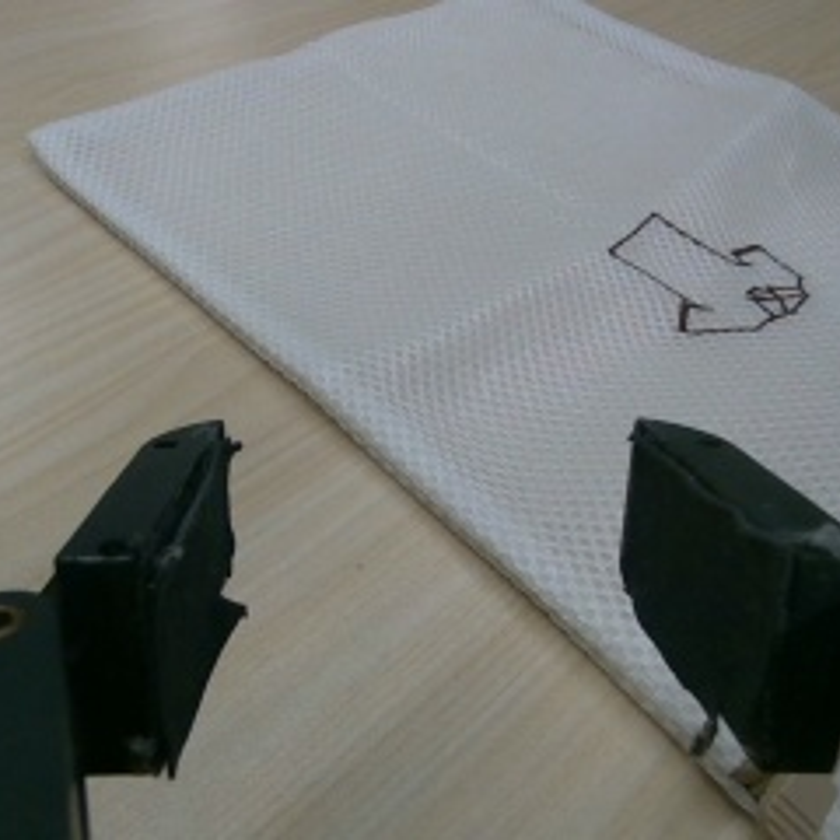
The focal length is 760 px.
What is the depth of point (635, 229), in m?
0.29
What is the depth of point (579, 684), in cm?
17.3
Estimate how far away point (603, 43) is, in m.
0.41
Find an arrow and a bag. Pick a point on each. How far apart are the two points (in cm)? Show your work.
Arrow: at (708, 278), depth ≈ 27.6 cm
Bag: at (537, 225), depth ≈ 28.8 cm
Gap across the image ≈ 6.4 cm
Depth gap = 28.8 − 27.6 = 1.2 cm
Total distance = √(gap across the image² + depth gap²) = √(6.4² + 1.2²) = 6.5 cm
